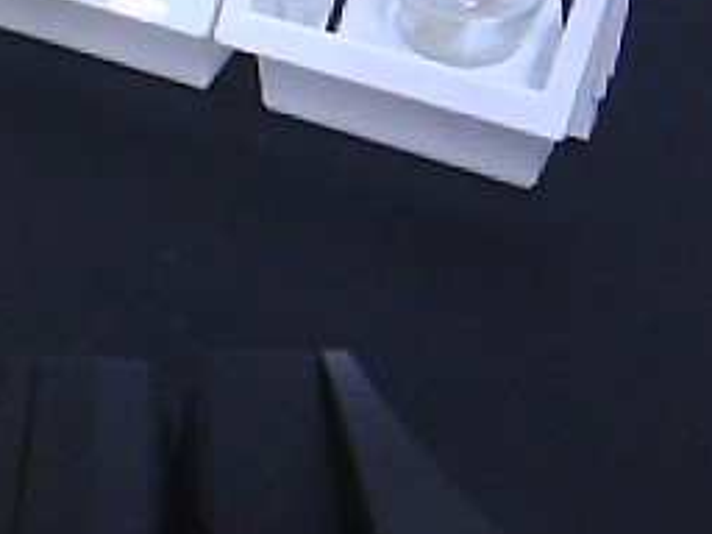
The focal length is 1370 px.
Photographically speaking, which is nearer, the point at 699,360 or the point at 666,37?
the point at 699,360

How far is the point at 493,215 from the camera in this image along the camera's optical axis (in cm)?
61.4

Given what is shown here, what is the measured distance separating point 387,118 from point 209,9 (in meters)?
0.09

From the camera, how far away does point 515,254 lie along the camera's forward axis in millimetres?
599

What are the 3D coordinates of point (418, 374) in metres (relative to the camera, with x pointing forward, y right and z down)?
(0.553, 0.023, 0.041)

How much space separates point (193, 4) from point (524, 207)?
171mm

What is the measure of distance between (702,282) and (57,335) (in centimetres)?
26.4

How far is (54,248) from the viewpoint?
0.59m

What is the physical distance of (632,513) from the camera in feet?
1.70

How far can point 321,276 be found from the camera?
0.58 metres

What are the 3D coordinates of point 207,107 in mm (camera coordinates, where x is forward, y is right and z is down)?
(655, -71, -76)

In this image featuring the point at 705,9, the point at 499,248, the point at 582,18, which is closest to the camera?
the point at 582,18

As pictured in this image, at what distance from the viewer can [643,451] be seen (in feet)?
1.75

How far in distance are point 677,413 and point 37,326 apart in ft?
0.82

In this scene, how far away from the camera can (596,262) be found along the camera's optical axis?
598 millimetres

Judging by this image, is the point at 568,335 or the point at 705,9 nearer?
the point at 568,335

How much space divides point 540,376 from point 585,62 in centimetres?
12.6

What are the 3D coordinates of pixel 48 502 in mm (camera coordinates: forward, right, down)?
(92, -20, 16)

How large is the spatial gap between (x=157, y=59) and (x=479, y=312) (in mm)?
203

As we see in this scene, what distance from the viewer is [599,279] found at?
59.2 cm

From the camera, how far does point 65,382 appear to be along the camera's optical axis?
0.347ft

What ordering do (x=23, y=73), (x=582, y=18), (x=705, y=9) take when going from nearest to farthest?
(x=582, y=18) < (x=23, y=73) < (x=705, y=9)
